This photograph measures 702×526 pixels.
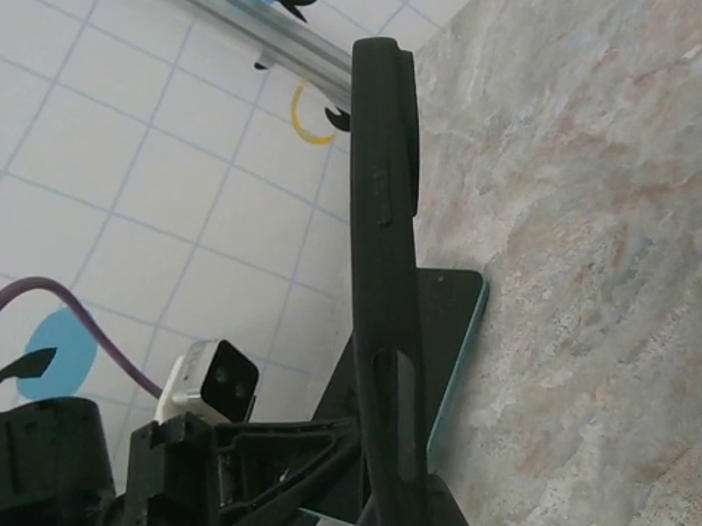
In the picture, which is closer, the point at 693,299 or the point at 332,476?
the point at 693,299

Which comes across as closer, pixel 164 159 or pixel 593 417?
pixel 593 417

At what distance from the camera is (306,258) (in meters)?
0.606

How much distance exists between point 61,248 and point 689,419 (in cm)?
49.1

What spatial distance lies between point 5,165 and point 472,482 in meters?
0.459

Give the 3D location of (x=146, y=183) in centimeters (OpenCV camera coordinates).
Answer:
(-18.7, -7.3, 55.3)

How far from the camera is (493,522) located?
237 millimetres

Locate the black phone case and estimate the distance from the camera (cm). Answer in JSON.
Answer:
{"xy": [452, 323], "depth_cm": 30.2}

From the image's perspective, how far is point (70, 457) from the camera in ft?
1.028

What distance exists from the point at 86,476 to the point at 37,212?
0.916 feet

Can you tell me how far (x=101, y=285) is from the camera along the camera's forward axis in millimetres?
516

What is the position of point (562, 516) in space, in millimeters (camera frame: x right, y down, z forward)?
(79, 95, 206)

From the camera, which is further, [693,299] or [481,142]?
[481,142]

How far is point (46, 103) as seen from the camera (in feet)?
1.745

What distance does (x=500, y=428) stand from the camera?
25.7 cm

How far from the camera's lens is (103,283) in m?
0.517

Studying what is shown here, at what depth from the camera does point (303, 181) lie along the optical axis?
0.624 metres

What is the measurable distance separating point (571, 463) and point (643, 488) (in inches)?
1.33
